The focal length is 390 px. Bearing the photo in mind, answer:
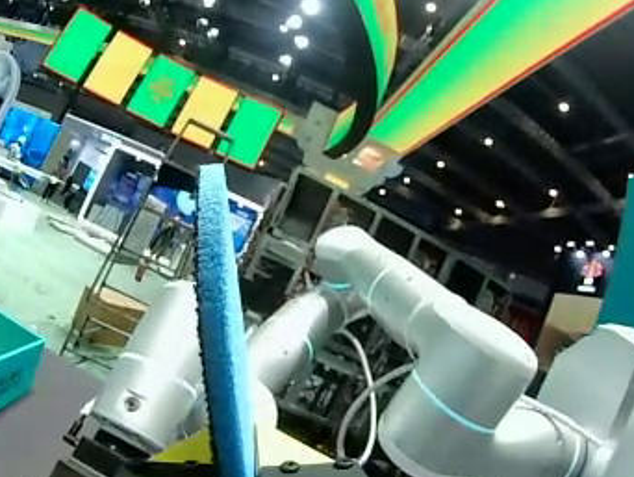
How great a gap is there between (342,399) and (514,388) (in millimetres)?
2285

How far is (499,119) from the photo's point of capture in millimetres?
5701

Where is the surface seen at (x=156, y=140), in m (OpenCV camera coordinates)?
(-2.920, -1.899, 6.746)

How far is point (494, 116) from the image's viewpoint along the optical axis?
570.3 centimetres

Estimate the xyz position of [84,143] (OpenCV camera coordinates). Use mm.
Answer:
(-4176, -1862, 6167)

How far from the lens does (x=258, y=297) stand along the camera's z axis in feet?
7.697

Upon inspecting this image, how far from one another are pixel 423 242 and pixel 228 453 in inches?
100.33

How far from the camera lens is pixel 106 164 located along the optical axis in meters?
6.205

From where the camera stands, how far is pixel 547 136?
17.720ft

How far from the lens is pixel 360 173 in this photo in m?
7.082

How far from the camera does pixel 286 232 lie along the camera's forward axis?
7.671 feet

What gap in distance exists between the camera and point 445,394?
362mm

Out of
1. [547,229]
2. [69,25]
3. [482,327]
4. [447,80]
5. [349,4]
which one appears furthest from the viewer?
[547,229]

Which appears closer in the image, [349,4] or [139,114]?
[349,4]

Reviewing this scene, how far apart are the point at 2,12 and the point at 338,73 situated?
7413mm

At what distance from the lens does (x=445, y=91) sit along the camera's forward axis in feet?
16.560

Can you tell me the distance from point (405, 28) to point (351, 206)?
3.955 m

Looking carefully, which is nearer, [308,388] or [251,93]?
[308,388]

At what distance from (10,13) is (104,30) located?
2.794 metres

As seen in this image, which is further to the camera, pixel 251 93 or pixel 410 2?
pixel 251 93

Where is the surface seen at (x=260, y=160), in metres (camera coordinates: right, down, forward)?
(-1.013, -1.444, 7.098)

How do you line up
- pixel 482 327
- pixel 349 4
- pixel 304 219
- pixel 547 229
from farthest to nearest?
pixel 547 229
pixel 349 4
pixel 304 219
pixel 482 327

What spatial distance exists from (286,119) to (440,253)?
5692 millimetres
